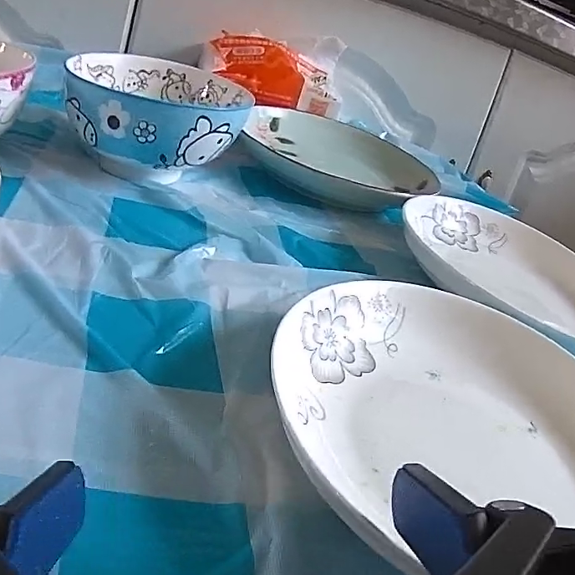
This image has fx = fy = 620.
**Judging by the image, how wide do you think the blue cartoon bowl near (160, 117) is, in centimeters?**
around 10.2 cm

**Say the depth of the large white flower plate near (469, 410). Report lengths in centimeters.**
around 25.5 cm

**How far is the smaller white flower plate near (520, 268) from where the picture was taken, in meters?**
around 0.428 m

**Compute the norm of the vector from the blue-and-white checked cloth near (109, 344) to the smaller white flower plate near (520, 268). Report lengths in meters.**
around 0.326 m

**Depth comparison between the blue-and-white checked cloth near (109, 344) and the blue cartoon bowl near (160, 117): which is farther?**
the blue cartoon bowl

